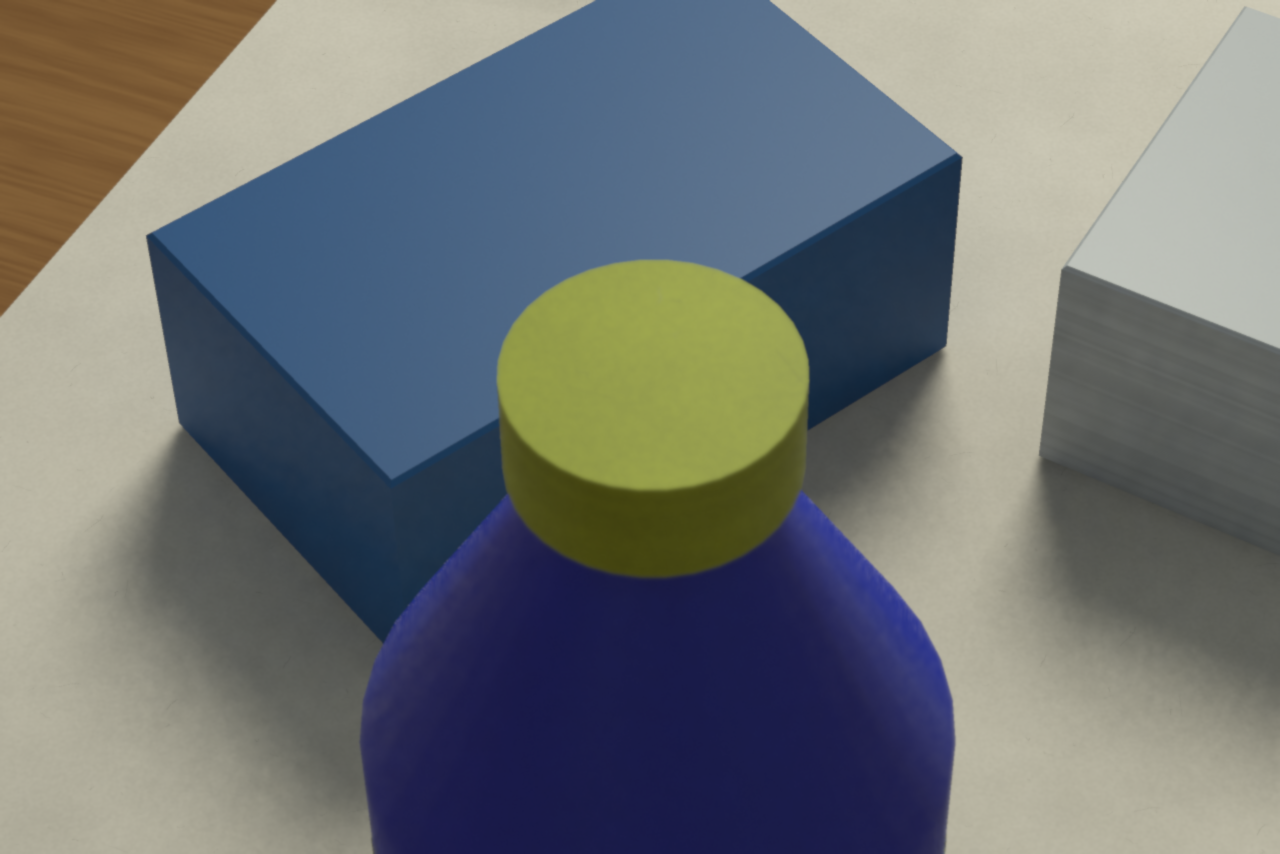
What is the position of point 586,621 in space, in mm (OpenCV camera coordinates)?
(-5, 19, 321)

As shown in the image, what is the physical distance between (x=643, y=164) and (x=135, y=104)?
1181mm

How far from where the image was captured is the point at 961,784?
507 millimetres

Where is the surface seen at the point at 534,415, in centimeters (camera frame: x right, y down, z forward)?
(-1.0, -0.1, 30.9)

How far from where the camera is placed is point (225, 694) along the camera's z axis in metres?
0.520

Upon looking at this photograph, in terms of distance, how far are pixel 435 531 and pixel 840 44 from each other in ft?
0.539

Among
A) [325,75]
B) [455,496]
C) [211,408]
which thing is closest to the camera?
[455,496]

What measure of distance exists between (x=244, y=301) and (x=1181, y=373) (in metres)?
0.149

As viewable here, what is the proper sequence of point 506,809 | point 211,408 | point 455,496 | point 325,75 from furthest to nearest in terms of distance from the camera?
point 325,75 > point 211,408 > point 455,496 > point 506,809

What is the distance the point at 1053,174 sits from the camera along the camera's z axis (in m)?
0.597

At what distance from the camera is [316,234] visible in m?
0.522

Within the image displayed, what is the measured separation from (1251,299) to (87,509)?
0.195 m

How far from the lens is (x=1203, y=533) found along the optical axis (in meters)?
0.540

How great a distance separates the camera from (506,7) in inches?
24.76

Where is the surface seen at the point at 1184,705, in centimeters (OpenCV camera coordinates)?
(8.6, 4.4, 51.6)

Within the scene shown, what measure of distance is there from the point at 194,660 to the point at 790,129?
130 millimetres

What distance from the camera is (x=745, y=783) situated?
32.8cm

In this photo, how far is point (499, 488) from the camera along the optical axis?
506 mm

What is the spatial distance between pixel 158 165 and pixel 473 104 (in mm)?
85

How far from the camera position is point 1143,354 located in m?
0.520

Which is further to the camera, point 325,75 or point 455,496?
point 325,75

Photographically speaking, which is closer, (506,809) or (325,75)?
(506,809)
